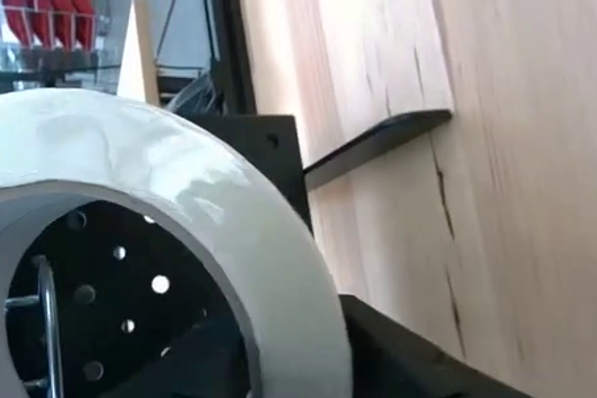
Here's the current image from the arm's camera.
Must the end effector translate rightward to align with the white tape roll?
no

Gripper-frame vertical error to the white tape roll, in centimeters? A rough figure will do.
up 4

